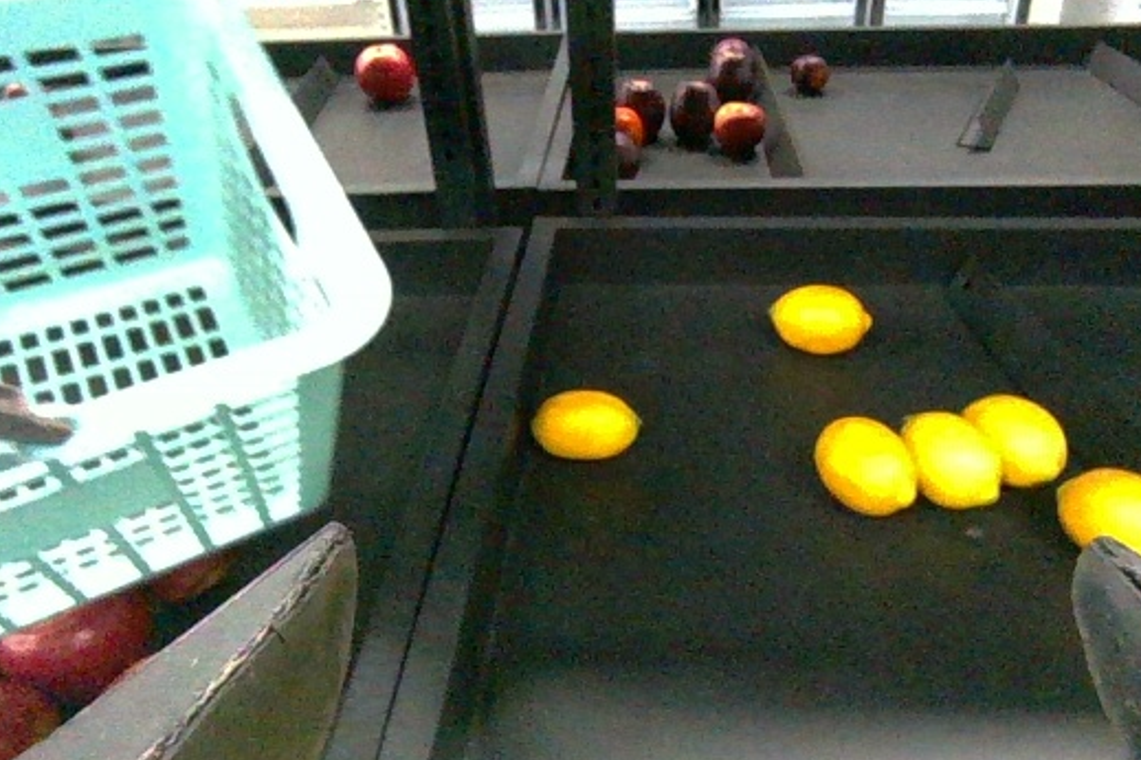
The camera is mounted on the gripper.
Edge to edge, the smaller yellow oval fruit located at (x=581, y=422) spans 2.3 in.
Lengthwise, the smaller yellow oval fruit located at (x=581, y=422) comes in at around 3.5 in.
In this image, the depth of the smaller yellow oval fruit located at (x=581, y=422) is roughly 27.9 in.
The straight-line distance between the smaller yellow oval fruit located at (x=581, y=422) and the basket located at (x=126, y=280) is 13.2 in.
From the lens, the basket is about 21.2 in away.
